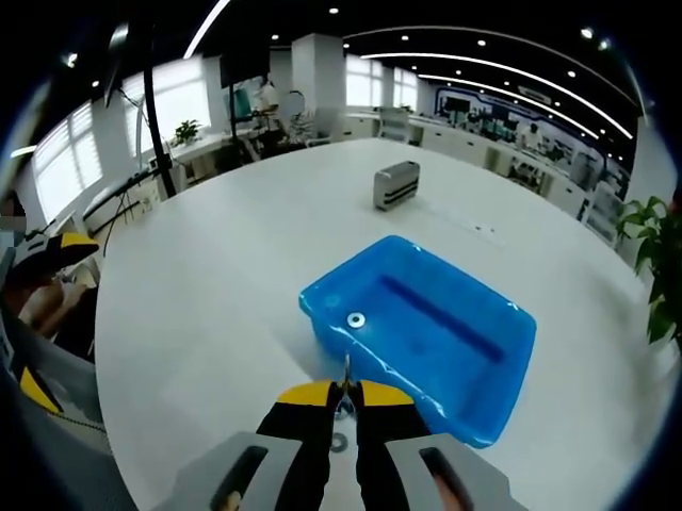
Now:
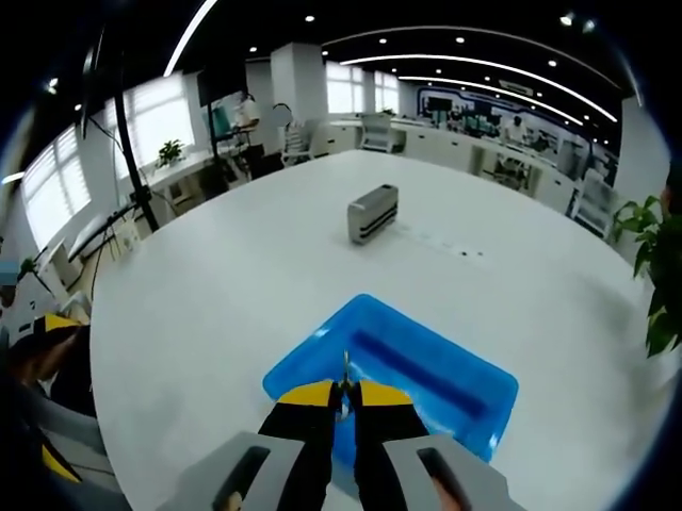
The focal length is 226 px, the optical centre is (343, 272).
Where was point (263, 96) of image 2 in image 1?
[282, 83]
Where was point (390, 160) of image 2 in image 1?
[409, 148]
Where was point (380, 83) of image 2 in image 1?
[400, 80]
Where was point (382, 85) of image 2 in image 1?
[401, 82]
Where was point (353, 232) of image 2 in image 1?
[377, 198]
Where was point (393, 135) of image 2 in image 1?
[410, 131]
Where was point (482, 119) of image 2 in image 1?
[499, 123]
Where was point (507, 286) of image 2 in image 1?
[518, 260]
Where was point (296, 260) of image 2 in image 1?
[321, 218]
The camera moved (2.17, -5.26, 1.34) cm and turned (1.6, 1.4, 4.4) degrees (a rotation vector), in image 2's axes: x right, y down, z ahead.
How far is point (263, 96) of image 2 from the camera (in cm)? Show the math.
In image 1: (282, 83)
Lens distortion: too large to triangulate
Estimated depth ~ 307.9 cm
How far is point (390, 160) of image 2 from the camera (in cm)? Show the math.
In image 1: (409, 148)
Lens distortion: too large to triangulate
Estimated depth ~ 79.1 cm
